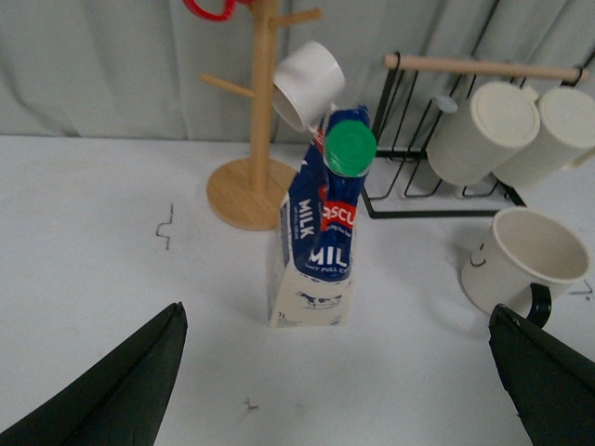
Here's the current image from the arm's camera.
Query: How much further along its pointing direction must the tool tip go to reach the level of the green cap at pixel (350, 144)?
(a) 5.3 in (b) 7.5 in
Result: (a)
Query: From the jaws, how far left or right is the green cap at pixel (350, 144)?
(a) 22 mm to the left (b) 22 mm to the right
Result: (b)
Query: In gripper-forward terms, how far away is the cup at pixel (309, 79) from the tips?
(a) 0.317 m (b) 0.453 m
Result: (a)
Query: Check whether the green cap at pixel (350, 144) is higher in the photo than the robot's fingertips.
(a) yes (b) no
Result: (a)
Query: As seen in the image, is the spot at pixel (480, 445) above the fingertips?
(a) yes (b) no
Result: (b)
